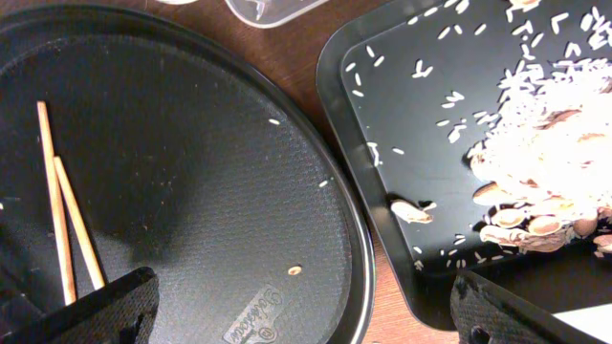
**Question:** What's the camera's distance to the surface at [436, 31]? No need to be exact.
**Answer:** Approximately 16 cm.

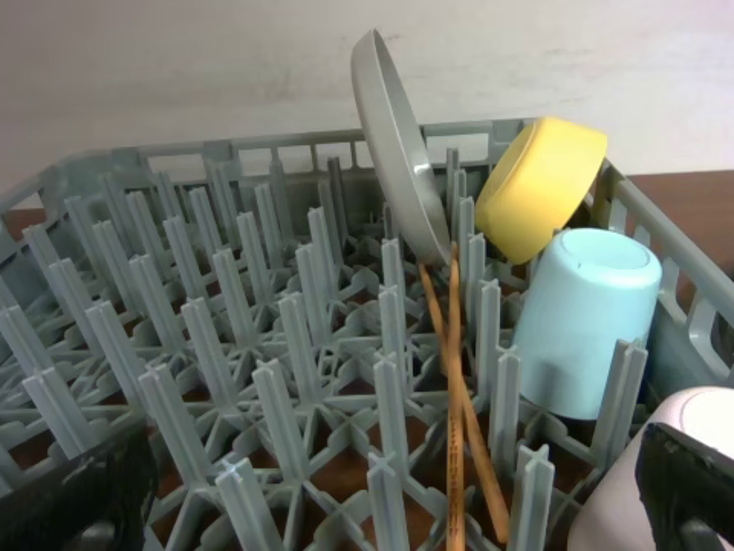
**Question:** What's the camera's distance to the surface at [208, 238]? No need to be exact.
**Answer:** Approximately 47 cm.

